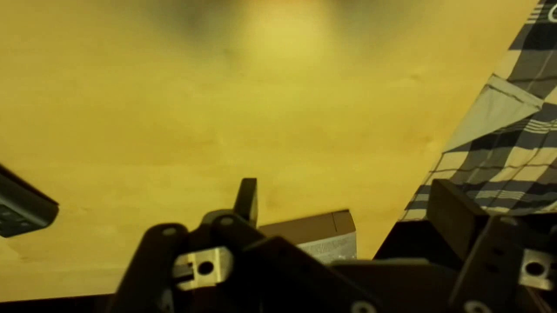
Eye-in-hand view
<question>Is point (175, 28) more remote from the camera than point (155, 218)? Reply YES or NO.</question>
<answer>NO</answer>
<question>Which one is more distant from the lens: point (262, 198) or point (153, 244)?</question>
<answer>Point (262, 198)</answer>
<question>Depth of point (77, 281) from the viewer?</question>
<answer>0.436 m</answer>
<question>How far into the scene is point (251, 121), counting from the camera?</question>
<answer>0.254 m</answer>
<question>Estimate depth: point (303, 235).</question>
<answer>0.360 m</answer>
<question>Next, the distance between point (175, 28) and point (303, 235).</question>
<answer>0.252 m</answer>
